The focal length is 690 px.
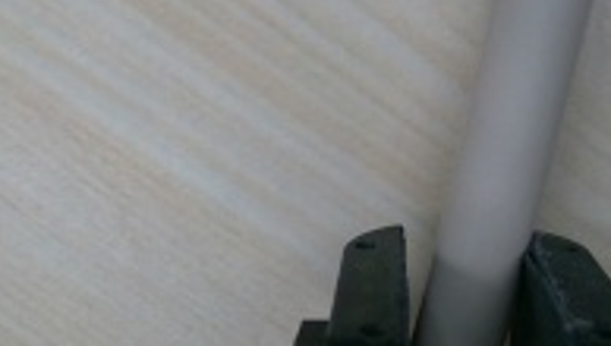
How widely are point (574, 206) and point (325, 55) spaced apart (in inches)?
1.89

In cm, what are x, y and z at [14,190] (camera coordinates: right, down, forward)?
(-5.1, 0.4, 13.0)

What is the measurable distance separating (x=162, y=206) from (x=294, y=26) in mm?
38

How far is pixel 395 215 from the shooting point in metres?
0.113

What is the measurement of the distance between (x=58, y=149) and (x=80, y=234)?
15mm

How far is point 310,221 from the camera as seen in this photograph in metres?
0.117

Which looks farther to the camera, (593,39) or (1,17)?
(1,17)

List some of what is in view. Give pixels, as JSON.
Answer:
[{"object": "solid spatula", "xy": [524, 105]}]

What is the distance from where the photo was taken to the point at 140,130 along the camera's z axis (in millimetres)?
125

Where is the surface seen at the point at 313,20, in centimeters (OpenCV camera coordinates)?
(0.2, -2.5, 11.8)

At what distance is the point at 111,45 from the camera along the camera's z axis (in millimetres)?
126

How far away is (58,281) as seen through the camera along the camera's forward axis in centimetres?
12.7

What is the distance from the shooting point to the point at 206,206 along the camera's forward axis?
0.121m

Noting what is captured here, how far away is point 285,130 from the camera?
0.388ft

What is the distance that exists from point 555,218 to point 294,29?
0.175ft

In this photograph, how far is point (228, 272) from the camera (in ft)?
0.393
